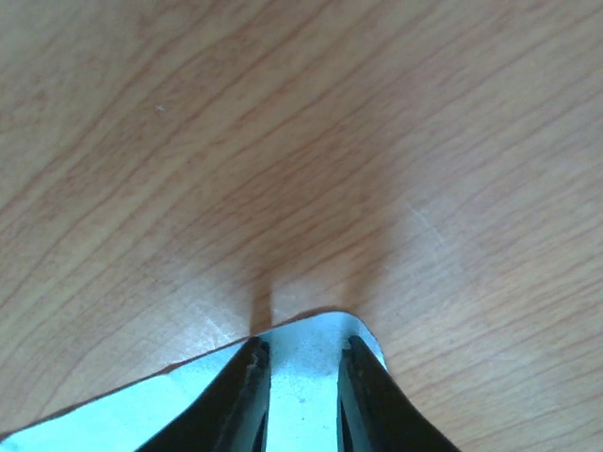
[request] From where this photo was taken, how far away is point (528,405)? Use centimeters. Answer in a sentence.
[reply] The estimated depth of point (528,405) from the camera is 10.6 centimeters.
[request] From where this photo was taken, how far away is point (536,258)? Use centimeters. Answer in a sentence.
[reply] The estimated depth of point (536,258) from the camera is 8.6 centimeters.
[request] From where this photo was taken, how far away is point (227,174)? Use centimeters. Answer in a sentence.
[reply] The estimated depth of point (227,174) from the camera is 7.7 centimeters.
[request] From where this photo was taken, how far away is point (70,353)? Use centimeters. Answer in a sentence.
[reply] The estimated depth of point (70,353) from the camera is 9.6 centimeters.
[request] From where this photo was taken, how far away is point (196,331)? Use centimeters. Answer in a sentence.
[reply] The estimated depth of point (196,331) from the camera is 9.3 centimeters.
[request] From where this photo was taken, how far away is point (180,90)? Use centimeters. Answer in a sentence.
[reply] The estimated depth of point (180,90) from the camera is 7.0 centimeters.
